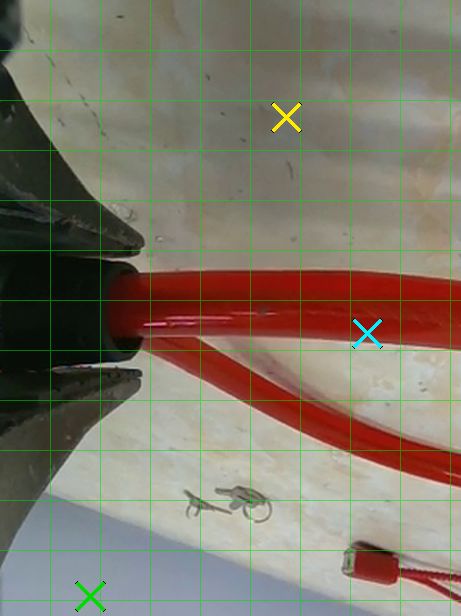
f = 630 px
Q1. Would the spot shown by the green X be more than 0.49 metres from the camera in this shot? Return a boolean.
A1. True

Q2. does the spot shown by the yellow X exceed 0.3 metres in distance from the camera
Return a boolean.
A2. False

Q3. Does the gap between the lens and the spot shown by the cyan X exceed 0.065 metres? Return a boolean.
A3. True

